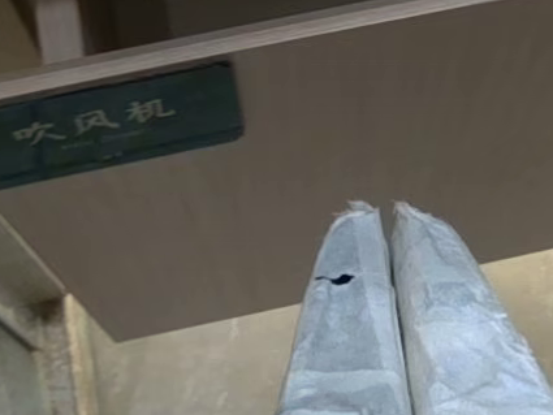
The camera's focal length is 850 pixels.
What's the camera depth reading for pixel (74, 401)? 646 mm
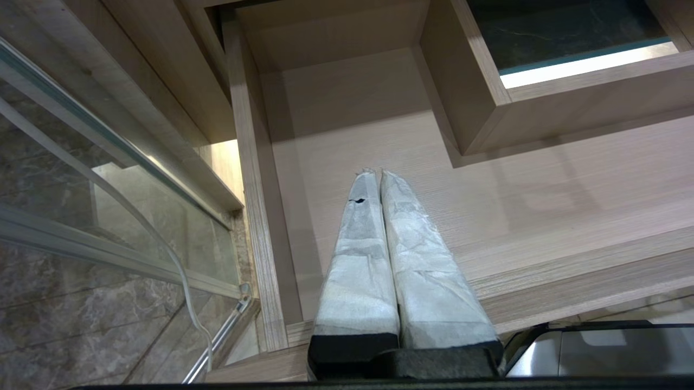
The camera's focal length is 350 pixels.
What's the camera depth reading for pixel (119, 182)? 334 mm
